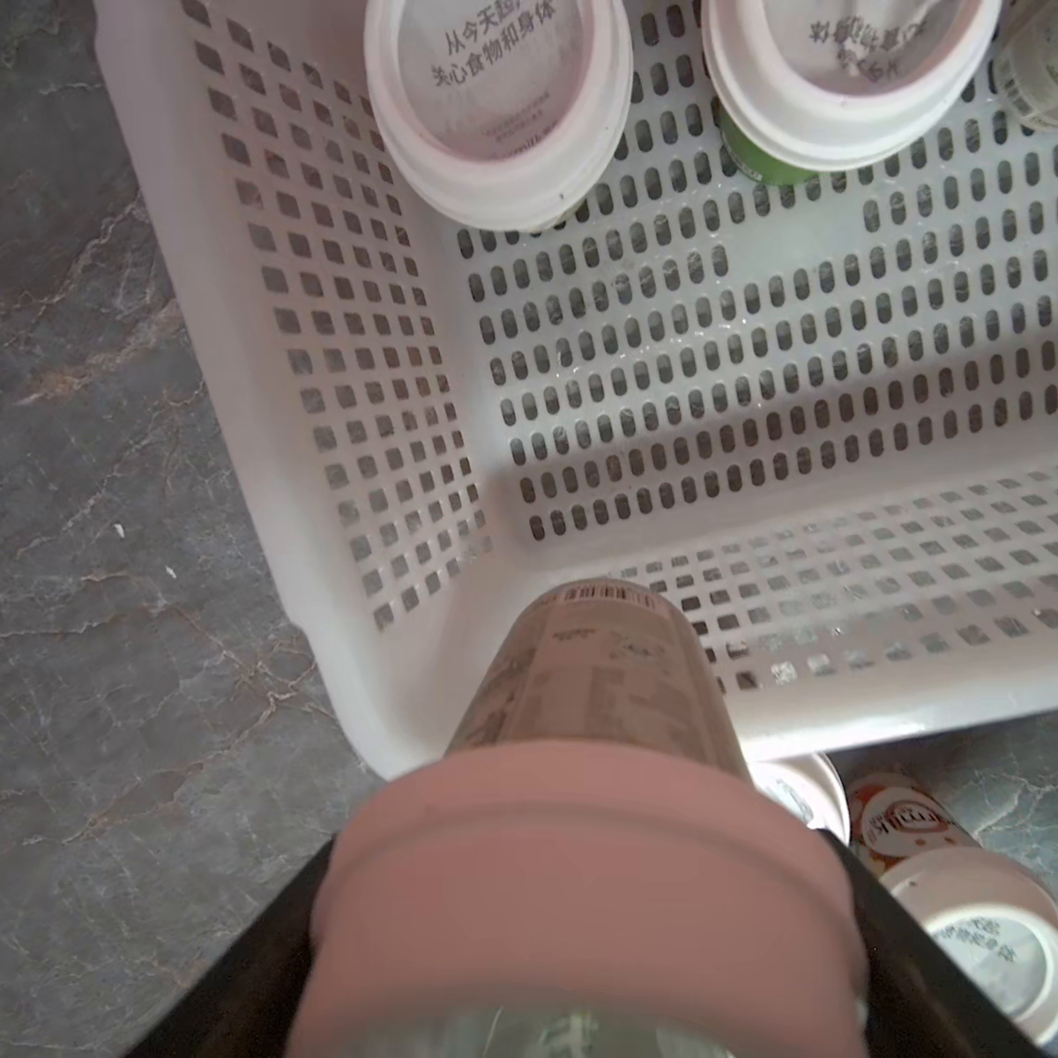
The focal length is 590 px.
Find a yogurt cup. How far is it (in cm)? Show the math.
Location: (500, 85)
Edge pixels: (375, 115), (626, 115)
Span in pixels = 626 - 375 = 251 px
Actual span ≈ 6.5 cm
Depth = focal length × actual span / span in pixels = 590 × 6.5 / 251 = 15.3 cm
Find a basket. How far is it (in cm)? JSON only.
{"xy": [987, 416], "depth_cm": 23.5}
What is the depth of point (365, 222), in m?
0.201
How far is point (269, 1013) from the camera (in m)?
0.066
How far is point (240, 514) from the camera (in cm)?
27.1
